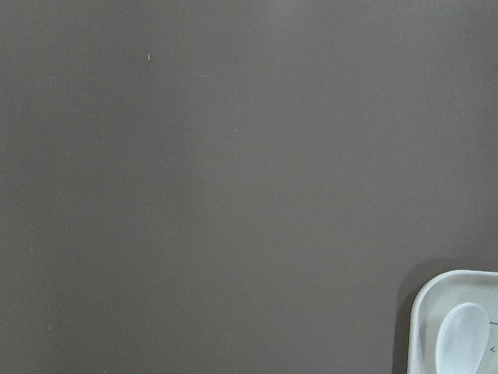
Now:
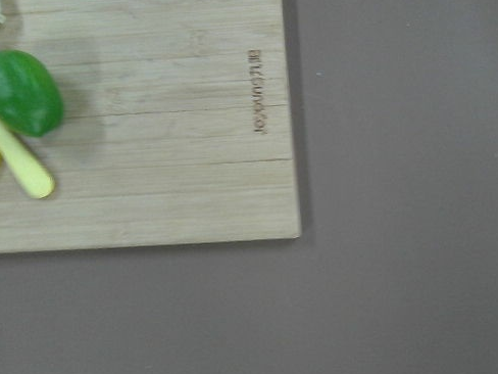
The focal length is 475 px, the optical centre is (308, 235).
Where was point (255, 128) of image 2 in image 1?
out of view
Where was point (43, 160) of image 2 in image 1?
out of view
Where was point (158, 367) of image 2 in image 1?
out of view
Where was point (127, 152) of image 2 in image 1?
out of view
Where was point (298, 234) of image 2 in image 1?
out of view
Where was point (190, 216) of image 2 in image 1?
out of view
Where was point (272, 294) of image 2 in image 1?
out of view
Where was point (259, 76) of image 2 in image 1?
out of view
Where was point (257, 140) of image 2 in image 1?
out of view
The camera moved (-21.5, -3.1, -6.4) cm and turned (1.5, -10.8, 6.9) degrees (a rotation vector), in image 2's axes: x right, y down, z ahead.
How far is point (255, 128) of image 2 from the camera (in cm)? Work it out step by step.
Same point in image 1: out of view, so can't triangulate
Depth by eye ≈ 38.5 cm
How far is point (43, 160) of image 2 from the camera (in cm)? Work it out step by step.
Same point in image 1: out of view, so can't triangulate
Depth by eye ≈ 39.0 cm
